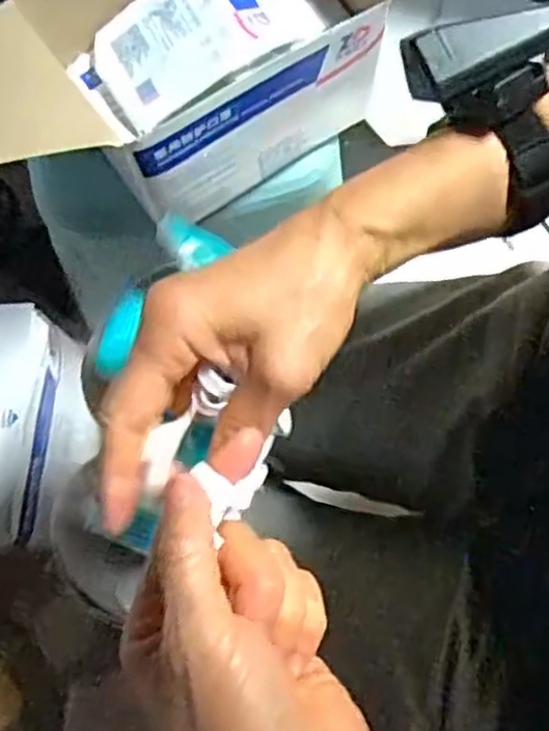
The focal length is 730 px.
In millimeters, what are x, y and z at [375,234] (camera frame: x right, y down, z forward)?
(43, -55, 301)

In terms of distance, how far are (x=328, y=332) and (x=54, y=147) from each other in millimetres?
338

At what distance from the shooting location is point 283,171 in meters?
0.727

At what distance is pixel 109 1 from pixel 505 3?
501mm

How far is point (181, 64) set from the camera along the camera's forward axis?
0.628 meters

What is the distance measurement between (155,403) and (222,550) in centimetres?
6.1

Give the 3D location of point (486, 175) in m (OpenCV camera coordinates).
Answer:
(0.093, -0.083, 0.307)

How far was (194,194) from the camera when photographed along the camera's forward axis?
67.4 cm

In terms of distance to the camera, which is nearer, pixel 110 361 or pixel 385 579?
pixel 110 361

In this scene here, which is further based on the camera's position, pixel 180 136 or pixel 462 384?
pixel 180 136

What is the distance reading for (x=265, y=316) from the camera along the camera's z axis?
0.946 ft

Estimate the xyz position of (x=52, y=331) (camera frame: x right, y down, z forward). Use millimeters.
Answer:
(-253, -42, 852)

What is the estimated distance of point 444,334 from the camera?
1.522 feet

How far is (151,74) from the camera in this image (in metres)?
0.637

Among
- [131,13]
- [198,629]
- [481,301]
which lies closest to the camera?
[198,629]

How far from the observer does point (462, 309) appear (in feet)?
1.512

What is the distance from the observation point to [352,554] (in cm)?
48.0

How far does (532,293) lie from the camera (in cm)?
45.3

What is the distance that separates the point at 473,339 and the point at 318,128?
326 millimetres

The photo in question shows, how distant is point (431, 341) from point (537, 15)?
0.222 m

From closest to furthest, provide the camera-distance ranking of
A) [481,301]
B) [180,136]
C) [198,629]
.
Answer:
[198,629] → [481,301] → [180,136]

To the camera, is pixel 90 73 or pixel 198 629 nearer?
pixel 198 629

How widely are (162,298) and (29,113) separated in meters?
0.342
